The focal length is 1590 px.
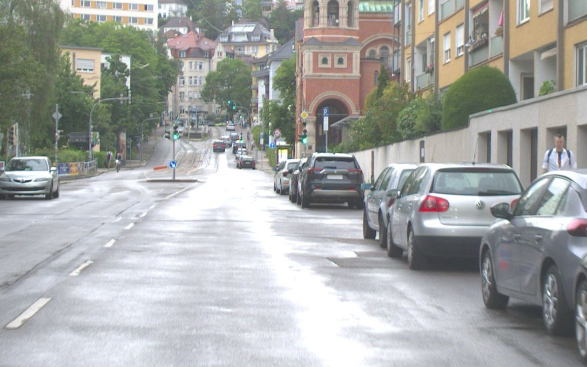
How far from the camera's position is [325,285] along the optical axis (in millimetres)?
17734

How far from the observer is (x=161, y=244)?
24.1m

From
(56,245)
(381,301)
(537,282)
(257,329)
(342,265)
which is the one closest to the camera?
(257,329)

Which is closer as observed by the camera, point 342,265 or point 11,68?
point 342,265

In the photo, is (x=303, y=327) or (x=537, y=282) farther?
(x=537, y=282)

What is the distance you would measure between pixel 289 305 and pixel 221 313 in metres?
1.13

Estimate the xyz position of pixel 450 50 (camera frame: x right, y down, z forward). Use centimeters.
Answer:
(754, -632, 7651)

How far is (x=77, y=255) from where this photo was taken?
69.4ft

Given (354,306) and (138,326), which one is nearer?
(138,326)

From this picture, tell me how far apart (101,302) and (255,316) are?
5.09 feet

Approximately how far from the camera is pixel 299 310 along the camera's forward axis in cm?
1504

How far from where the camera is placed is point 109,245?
2333 cm

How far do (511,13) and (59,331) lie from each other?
170 feet

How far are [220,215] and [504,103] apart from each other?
12885 mm

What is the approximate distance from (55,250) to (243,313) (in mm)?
8111

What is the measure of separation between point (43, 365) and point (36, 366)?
0.53 feet

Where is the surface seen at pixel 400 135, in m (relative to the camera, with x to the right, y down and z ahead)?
(4.65, -2.07, 69.77)

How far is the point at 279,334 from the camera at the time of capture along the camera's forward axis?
1296 cm

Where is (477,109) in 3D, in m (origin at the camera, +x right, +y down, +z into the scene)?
(6.07, -2.43, 52.61)

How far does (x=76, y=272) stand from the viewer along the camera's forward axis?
18.9m

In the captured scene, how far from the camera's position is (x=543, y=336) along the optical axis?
523 inches

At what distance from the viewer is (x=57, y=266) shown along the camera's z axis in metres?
19.4

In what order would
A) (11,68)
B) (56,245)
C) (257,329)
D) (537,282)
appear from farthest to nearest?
(11,68) → (56,245) → (537,282) → (257,329)
